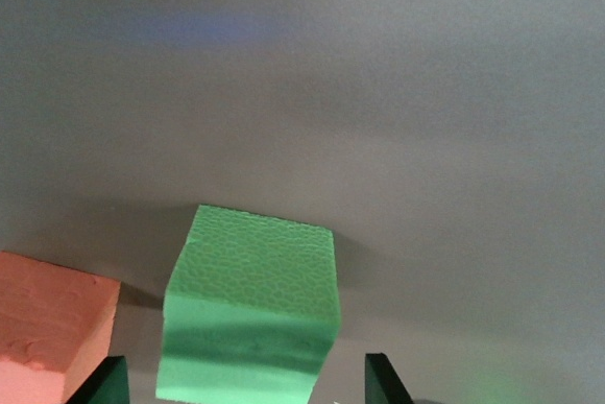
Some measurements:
The orange block at x=21, y=337 is fixed in place; which horizontal direction should the green block at x=250, y=312 be shifted to reach it? Answer in JSON.
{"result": "left"}
Looking at the photo, should the gripper move up or down to decrease its distance from the green block at x=250, y=312? Answer in JSON.
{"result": "up"}
